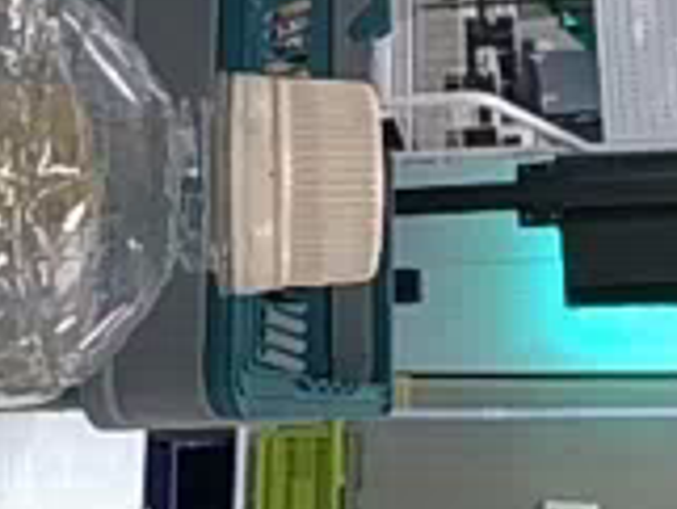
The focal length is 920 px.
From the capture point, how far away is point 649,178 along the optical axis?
1.527 m

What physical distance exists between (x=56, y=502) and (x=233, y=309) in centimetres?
41.7

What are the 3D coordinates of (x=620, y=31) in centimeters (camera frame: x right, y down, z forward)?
(50.1, -40.1, 163.0)

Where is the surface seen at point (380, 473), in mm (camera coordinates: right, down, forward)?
(99, 537, 2322)

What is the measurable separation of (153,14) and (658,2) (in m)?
1.479

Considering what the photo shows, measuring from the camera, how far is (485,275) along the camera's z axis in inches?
92.64

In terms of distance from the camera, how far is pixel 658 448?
2178mm

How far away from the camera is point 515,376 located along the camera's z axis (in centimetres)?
230.3

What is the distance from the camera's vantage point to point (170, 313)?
1.056 ft

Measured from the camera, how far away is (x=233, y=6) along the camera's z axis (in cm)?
33.0

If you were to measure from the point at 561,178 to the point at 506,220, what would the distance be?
0.800 metres

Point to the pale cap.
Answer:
(304, 187)

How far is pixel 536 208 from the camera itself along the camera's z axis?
157.0 cm

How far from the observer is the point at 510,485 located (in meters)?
2.239
